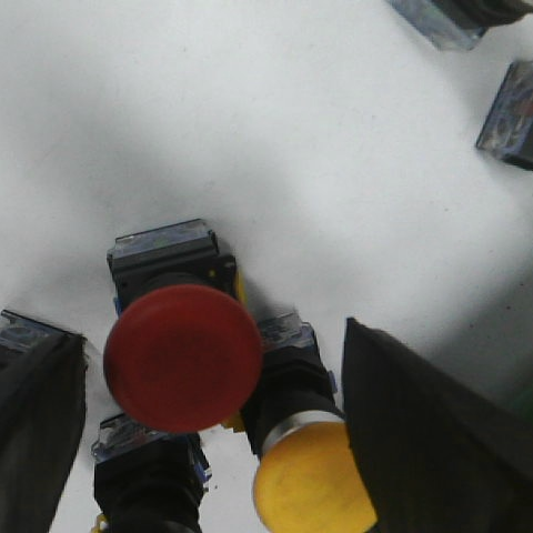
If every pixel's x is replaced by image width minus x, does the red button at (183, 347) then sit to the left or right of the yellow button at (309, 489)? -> right
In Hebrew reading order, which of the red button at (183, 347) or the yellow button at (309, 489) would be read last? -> the red button
